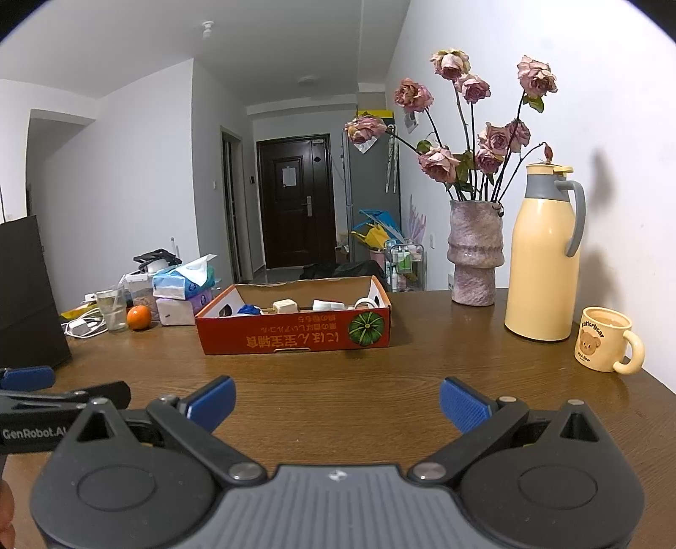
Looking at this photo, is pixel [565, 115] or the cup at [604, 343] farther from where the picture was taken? pixel [565, 115]
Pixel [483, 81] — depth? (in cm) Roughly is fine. Estimated at 40 cm.
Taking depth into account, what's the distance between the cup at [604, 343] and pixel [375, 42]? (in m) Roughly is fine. About 3.12 m.
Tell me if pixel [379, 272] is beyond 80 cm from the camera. Yes
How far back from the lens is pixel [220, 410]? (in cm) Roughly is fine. Its depth is about 11 cm.
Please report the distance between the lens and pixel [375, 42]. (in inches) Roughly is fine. That's 85 in.
